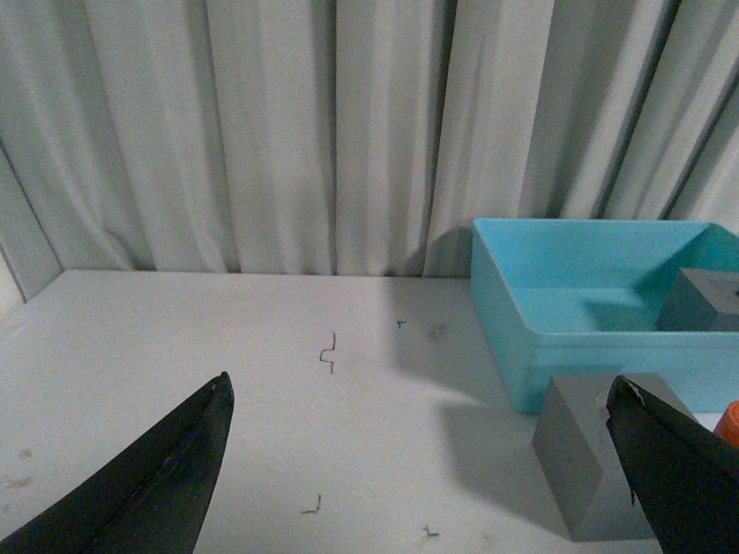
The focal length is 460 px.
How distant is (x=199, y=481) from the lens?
0.276ft

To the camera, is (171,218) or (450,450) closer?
(450,450)

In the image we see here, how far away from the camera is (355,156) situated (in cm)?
53.9

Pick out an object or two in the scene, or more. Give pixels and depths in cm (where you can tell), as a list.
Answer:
- round-recess cube [595,468]
- box [543,335]: 37.1 cm

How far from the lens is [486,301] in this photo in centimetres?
51.3

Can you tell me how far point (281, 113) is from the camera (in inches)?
20.34

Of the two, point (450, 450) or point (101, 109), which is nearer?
point (450, 450)

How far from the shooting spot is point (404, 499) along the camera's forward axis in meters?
0.361

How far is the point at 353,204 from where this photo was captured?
57.7cm

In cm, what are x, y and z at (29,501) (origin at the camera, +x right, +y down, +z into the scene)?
(-26.5, 17.0, 35.7)

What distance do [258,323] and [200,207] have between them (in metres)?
0.172

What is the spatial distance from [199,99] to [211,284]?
0.773 ft

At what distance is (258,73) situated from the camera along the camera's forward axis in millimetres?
490

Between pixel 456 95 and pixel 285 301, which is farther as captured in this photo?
pixel 285 301

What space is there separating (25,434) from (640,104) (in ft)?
2.352

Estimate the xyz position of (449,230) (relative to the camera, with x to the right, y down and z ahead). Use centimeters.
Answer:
(10.4, -6.9, 59.4)

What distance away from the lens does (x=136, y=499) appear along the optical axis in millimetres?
66

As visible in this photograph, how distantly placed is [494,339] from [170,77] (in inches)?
17.74
